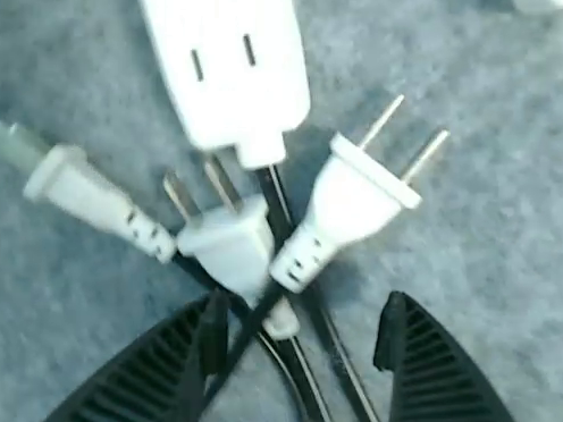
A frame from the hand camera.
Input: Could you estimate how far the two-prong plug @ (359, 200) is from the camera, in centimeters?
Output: 12.6 centimeters
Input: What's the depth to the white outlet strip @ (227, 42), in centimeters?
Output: 11.7 centimeters
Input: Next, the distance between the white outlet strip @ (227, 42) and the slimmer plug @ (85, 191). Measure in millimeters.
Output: 56 millimeters
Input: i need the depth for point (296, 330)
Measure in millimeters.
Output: 151 millimeters
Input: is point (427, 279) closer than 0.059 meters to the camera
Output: No
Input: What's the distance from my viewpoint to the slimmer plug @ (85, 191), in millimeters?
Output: 137 millimeters
